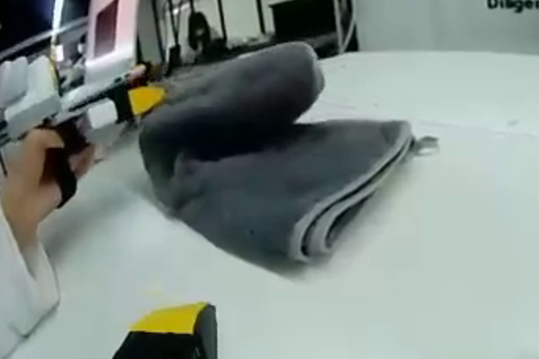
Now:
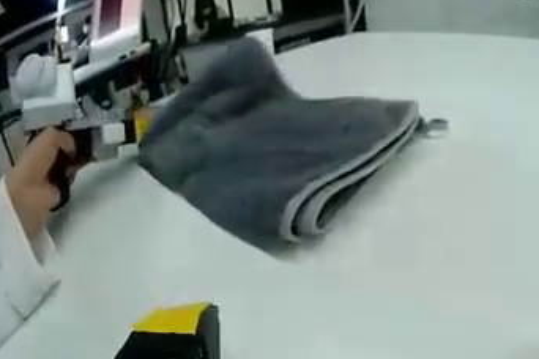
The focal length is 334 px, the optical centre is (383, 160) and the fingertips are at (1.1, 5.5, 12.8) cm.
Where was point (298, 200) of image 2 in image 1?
[306, 221]
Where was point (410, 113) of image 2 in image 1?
[403, 133]
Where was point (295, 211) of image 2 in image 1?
[304, 232]
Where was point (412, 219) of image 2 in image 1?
[411, 237]
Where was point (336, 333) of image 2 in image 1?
[341, 348]
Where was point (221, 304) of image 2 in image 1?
[219, 305]
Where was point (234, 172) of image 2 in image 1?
[236, 196]
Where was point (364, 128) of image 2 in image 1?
[362, 148]
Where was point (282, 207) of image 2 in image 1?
[291, 228]
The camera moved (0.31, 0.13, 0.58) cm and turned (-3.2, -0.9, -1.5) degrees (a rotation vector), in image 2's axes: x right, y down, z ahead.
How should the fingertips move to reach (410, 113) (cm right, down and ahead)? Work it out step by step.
Same point in image 1: (403, 133)
Lens distortion: small
With the camera's turn undone = (403, 133) rotated by (3.2, 0.9, 1.5) degrees = (409, 115)
Parallax in y = 115 − 113 = 2 px, too small to triangulate
Depth ≈ 27.6 cm
Right of the camera = (x − centre x) × depth ÷ focal length = (410 − 383) × 27.6 ÷ 334 = 2.2 cm
Down from the camera = (y − centre y) × depth ÷ focal length = (113 − 160) × 27.6 ÷ 334 = -3.9 cm
Offset = (right, down, depth) − fingertips = (2.2, -3.9, 27.6) − (1.1, 5.5, 12.8) = (1.1, -9.4, 14.8) cm
Between the fingers? no
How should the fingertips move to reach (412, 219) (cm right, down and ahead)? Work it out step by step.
Same point in image 1: (411, 237)
Lens distortion: small
With the camera's turn undone = (411, 237) rotated by (3.2, 0.9, 1.5) degrees = (414, 218)
Parallax in x = 414 − 412 = 2 px, too small to triangulate
Depth ≈ 20.8 cm
Right of the camera = (x − centre x) × depth ÷ focal length = (412 − 383) × 20.8 ÷ 334 = 1.8 cm
Down from the camera = (y − centre y) × depth ÷ focal length = (219 − 160) × 20.8 ÷ 334 = 3.7 cm
Offset = (right, down, depth) − fingertips = (1.8, 3.7, 20.8) − (1.1, 5.5, 12.8) = (0.7, -1.8, 8.0) cm
Between the fingers? no
